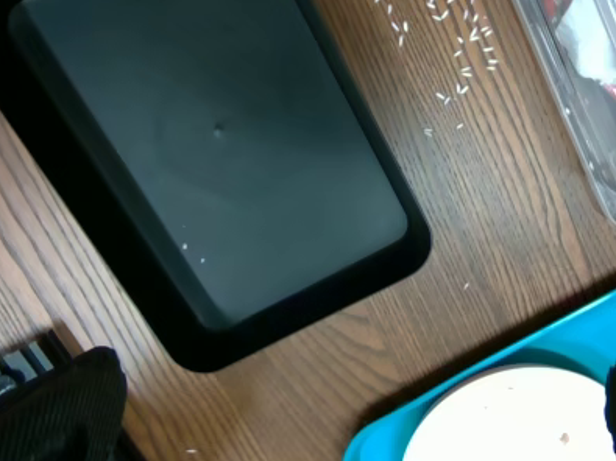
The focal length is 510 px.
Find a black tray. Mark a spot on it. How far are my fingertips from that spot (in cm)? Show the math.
Where the fingertips would meet: pixel (364, 376), depth: about 9.5 cm
Black tray: pixel (145, 47), depth: about 31.6 cm
Forward = object depth - fingertip depth = 31.6 - 9.5 = 22.1 cm
Right of the fingertips: about -13.9 cm
Down from the fingertips: about -12.8 cm
Total distance = sqrt(forward^2 + right^2 + down^2) = sqrt(22.1^2 + (-13.9)^2 + (-12.8)^2) = 29.1 cm
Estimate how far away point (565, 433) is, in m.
0.389
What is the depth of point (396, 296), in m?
0.366
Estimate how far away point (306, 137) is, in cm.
33.4
